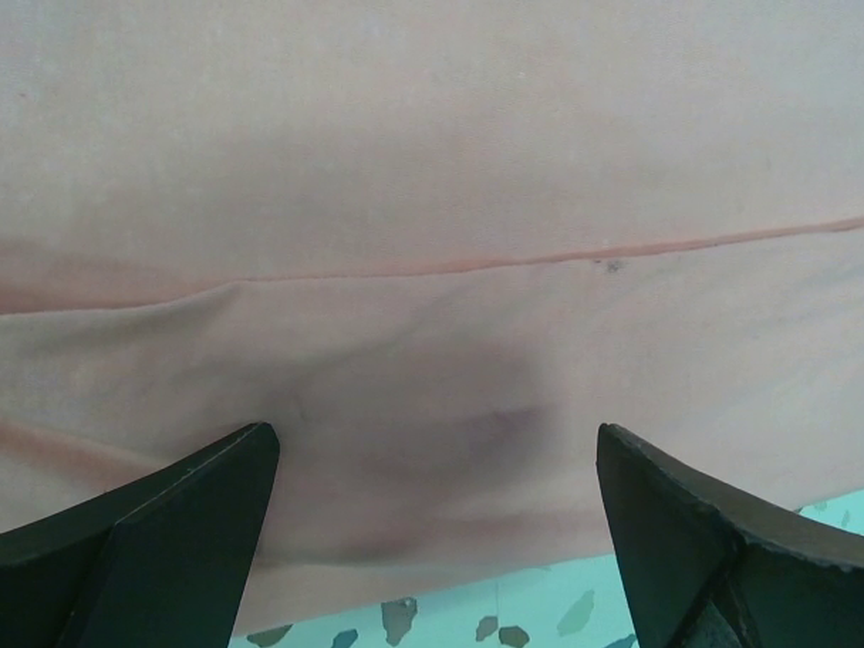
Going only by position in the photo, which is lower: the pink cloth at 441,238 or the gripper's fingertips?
The gripper's fingertips are lower in the photo.
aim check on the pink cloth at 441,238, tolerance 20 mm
nope
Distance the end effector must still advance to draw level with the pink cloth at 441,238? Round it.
4 cm from the fingertips.
